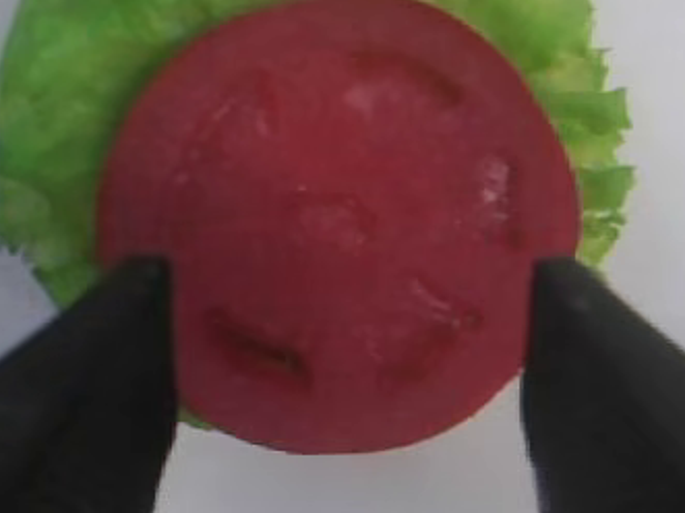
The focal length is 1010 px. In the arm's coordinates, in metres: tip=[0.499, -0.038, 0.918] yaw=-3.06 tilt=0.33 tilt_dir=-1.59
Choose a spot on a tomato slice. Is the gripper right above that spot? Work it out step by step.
Tomato slice: at (336, 216)
Going straight down, the gripper lands at: (342, 257)
Offset right in the picture ≈ -0.001 m
Offset up in the picture ≈ 0.007 m
Picture right, in the arm's axes = (cos(yaw), sin(yaw)) = (cos(-3.06), sin(-3.06)) = (-0.997, -0.082)
Picture up, in the arm's axes = (-sin(yaw), cos(yaw)) = (0.082, -0.997)
Move = offset right · picture right + offset up · picture up = -0.001 · (-0.997, -0.082) + 0.007 · (0.082, -0.997) = (0.002, -0.007) m
Goal = tip + move = (0.499, -0.038) + (0.002, -0.007) = (0.501, -0.045) m
Distance to move = √(0.002² + (-0.007)²) = 0.007 m
Lined up (within 0.02 m)? 0.007 < 0.02, so yes
